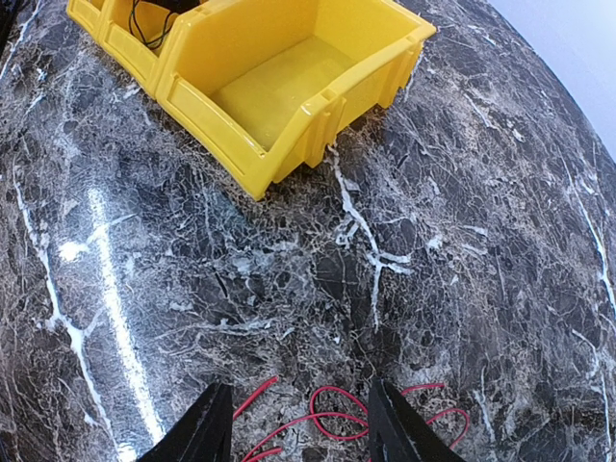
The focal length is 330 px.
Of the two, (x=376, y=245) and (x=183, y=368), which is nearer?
(x=183, y=368)

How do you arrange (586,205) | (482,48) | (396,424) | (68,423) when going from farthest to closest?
(482,48)
(586,205)
(68,423)
(396,424)

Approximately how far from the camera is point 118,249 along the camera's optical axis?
0.21m

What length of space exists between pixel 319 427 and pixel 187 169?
0.657 ft

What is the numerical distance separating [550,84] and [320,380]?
43.6 cm

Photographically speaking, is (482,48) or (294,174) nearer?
(294,174)

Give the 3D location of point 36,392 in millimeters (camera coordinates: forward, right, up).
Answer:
(169, -193, -118)

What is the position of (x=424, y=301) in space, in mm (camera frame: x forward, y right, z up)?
(212, 86, -48)

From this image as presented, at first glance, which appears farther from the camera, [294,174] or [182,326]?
[294,174]

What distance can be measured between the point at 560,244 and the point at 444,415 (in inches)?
7.30

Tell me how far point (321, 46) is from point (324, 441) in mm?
325

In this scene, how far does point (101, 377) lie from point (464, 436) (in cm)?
25.3

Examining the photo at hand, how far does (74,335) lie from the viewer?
0.19 m

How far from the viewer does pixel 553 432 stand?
18.0 centimetres

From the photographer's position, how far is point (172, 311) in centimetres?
20.0

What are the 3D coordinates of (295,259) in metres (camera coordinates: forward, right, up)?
(0.217, -0.002, -0.018)

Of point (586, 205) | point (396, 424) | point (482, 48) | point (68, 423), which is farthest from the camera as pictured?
point (482, 48)

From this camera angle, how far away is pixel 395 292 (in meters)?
0.21

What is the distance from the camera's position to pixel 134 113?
0.817 ft

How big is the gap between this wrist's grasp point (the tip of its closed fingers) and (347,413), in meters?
0.12

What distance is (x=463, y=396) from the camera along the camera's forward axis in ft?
0.63

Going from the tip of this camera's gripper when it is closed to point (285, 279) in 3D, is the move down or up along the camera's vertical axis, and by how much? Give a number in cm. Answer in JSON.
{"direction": "up", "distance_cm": 2.1}

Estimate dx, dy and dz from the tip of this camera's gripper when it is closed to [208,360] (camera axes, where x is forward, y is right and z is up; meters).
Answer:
(0.098, -0.057, -0.029)

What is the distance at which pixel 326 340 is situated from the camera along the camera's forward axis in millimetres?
201

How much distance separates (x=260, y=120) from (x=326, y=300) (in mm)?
145

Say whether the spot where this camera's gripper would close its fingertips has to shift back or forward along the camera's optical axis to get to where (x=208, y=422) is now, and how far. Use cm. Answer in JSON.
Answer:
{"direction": "back", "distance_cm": 2.1}

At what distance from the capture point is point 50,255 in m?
0.20
